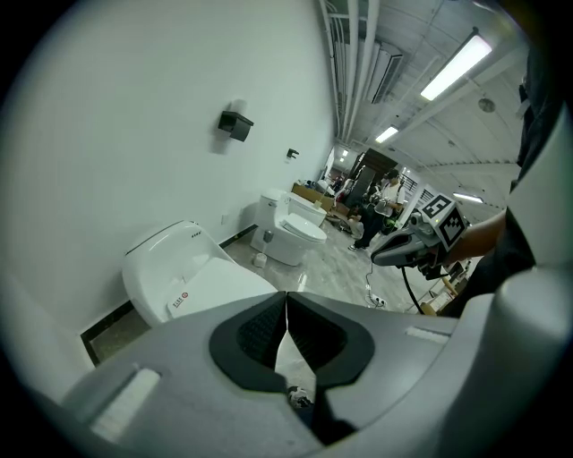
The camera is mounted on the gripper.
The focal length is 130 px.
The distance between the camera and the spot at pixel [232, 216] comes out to 47 inches.
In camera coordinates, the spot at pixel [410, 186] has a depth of 134 inches.
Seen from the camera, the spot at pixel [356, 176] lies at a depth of 190 inches.
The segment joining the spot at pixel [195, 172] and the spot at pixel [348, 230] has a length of 127 inches.
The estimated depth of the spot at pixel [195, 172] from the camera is 25 inches.
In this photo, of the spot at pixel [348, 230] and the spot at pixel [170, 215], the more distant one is the spot at pixel [348, 230].
